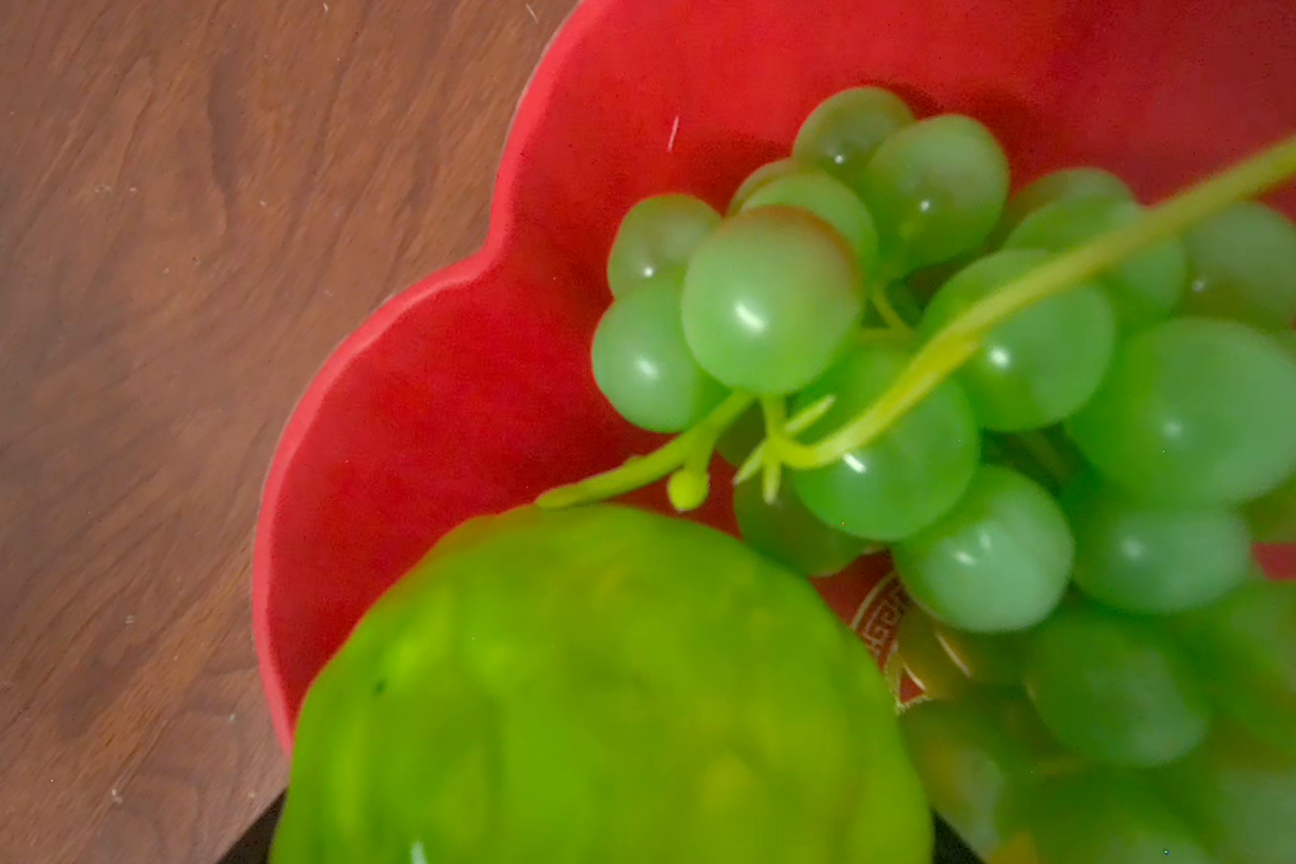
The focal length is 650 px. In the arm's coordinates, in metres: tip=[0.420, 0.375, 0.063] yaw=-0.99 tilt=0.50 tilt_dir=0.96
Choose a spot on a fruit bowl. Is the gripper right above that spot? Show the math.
Fruit bowl: at (1146, 16)
Spot straight below the gripper: (634, 665)
Offset right in the picture ~ 0.075 m
Offset up in the picture ~ 0.101 m
Picture right, in the arm's axes = (cos(yaw), sin(yaw)) = (cos(-0.99), sin(-0.99)) = (0.549, -0.836)
Picture up, in the arm's axes = (-sin(yaw), cos(yaw)) = (0.836, 0.549)
Move = offset right * picture right + offset up * picture up = 0.075 * (0.549, -0.836) + 0.101 * (0.836, 0.549) = (0.126, -0.007) m
New position = tip + move = (0.420, 0.375) + (0.126, -0.007) = (0.546, 0.368) m
Length of the move = sqrt(0.126**2 + (-0.007)**2) = 0.126 m
Lined up (within 0.02 m)? 0.126 >= 0.02, so no
